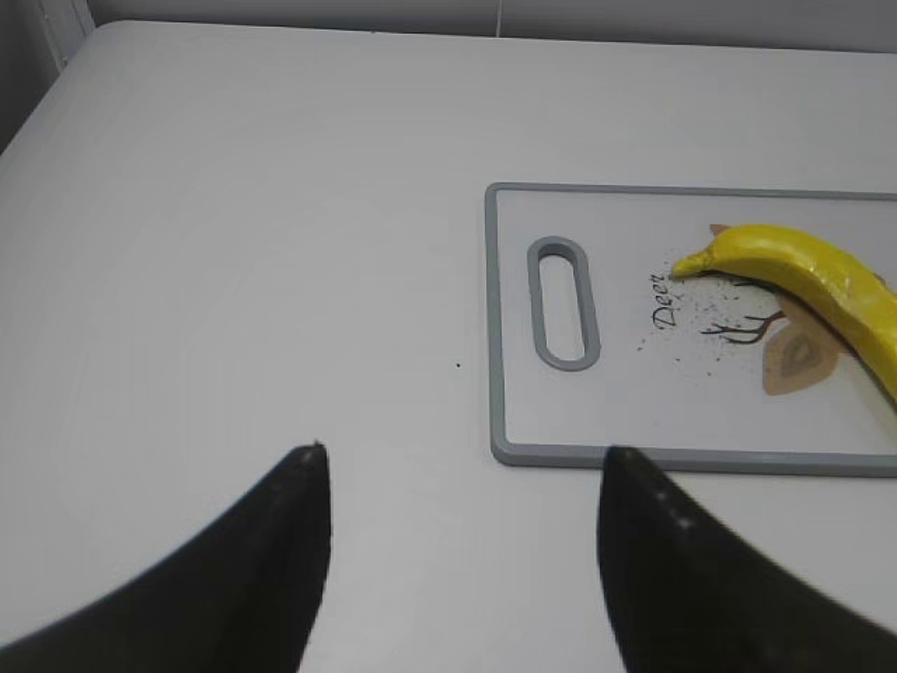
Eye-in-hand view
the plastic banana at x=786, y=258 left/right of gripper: right
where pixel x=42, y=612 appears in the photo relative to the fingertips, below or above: below
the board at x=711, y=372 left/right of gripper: right
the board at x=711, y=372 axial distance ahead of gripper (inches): 11
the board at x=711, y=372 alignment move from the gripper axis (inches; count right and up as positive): (6, -4)
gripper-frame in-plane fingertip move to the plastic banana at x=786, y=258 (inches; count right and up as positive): (8, -2)
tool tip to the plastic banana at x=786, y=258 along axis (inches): 12
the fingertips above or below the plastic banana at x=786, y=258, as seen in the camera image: below
